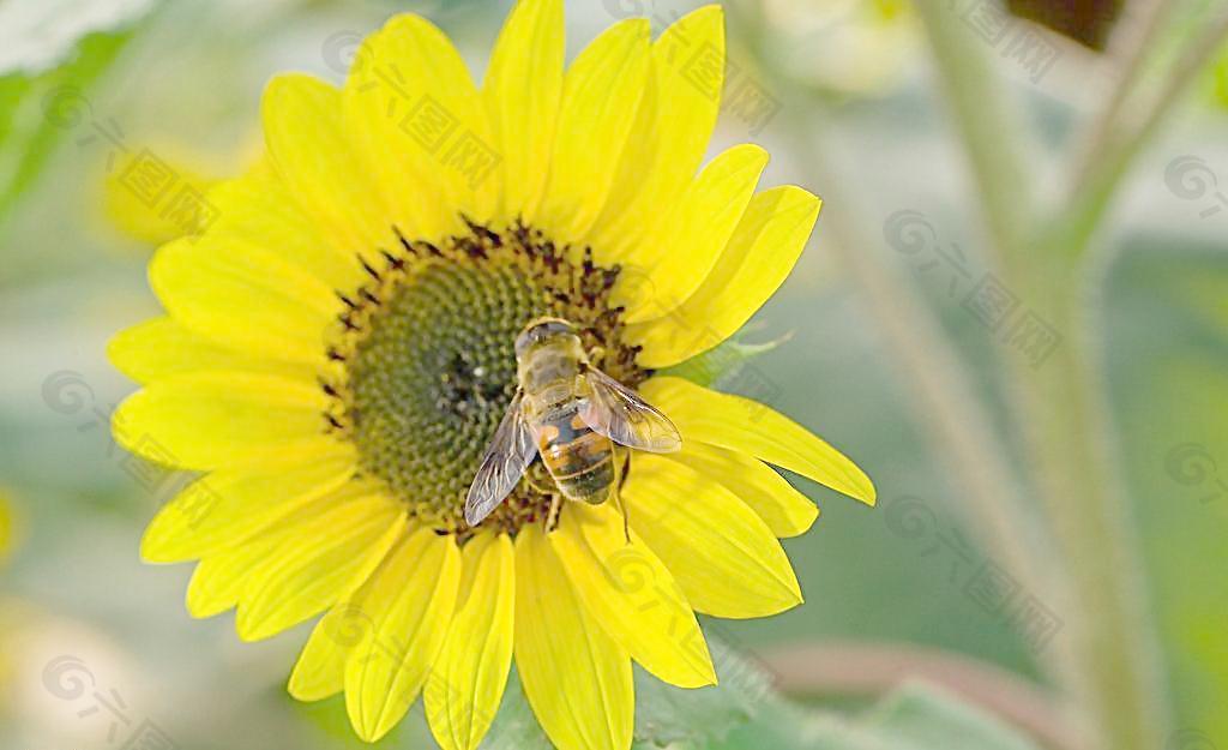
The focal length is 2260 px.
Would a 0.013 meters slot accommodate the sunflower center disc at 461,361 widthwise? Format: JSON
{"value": false}
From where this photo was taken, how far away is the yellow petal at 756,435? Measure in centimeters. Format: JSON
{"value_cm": 19.0}
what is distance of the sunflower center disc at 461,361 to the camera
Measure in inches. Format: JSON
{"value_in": 8.7}
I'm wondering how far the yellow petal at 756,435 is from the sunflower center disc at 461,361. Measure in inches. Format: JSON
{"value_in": 1.6}
